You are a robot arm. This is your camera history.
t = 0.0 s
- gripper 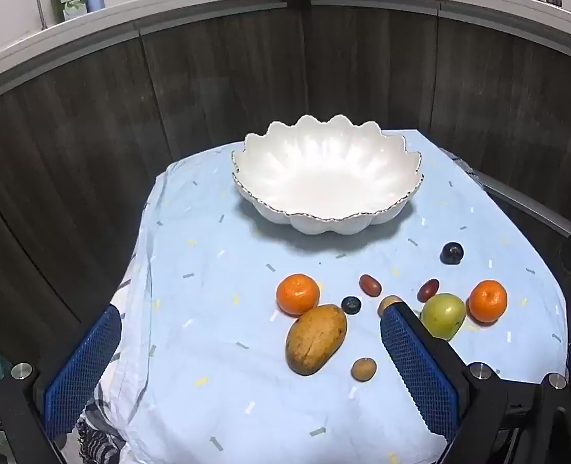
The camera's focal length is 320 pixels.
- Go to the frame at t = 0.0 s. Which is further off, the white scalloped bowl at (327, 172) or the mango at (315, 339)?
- The white scalloped bowl.
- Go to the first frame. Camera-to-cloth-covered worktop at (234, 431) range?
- About 24.0 cm.
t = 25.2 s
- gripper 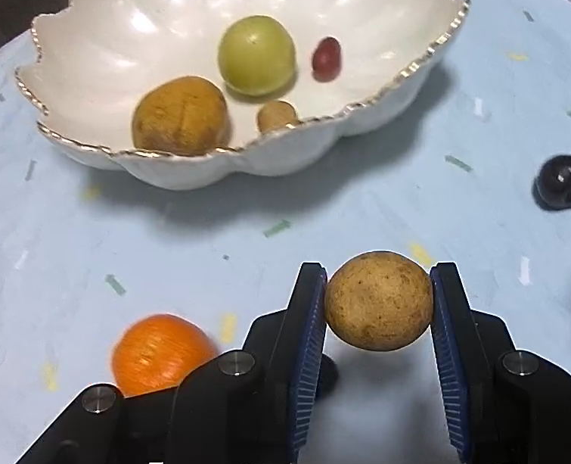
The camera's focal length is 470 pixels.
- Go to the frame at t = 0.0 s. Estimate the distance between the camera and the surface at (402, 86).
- About 62.1 cm.
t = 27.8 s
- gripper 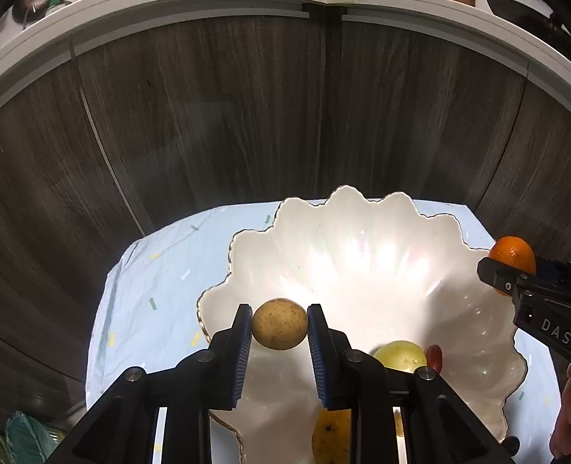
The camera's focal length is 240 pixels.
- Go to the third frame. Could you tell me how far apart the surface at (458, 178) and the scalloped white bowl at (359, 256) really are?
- About 27.8 cm.
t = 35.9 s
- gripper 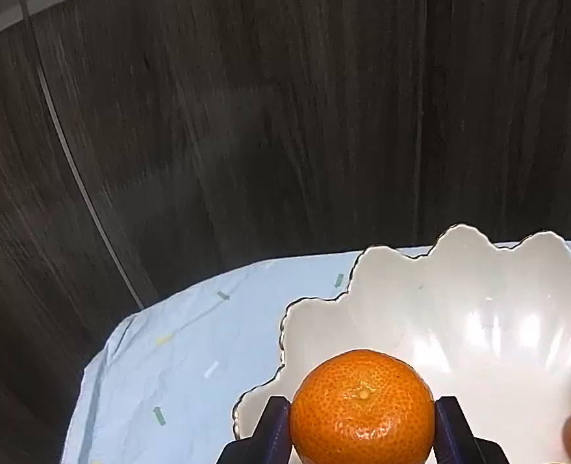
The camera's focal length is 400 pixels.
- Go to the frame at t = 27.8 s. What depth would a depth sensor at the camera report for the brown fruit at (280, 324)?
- About 10.0 cm.
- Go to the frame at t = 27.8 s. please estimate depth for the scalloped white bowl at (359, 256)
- About 24.2 cm.
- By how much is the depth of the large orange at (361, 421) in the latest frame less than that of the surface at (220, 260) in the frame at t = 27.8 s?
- 16.9 cm.
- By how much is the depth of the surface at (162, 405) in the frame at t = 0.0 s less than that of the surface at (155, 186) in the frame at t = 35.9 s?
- 10.8 cm.
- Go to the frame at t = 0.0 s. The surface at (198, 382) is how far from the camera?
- About 27.7 cm.
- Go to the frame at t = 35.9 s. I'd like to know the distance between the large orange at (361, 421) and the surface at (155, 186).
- About 32.1 cm.
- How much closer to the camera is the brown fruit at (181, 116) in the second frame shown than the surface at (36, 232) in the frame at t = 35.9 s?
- 8.5 cm.
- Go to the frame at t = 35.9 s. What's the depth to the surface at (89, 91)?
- About 28.8 cm.
